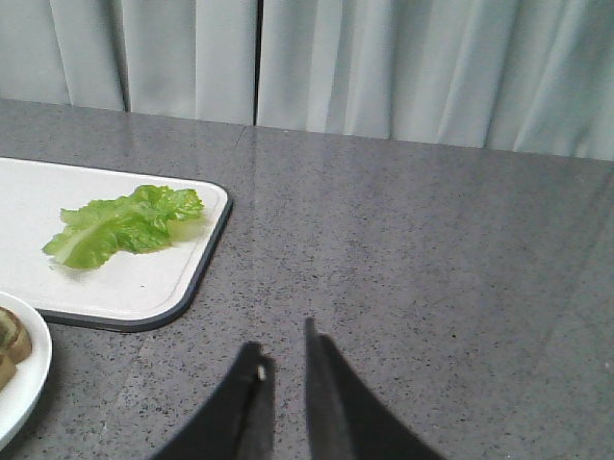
Gripper-view vertical move to the plate at (4, 416): Down.
the plate at (4, 416) offset left or right of the jaws: Left by 17.1 cm.
the lettuce left-right offset relative to the gripper: Left by 14.3 cm.
the lettuce depth along approach from the gripper tips: 35.9 cm.
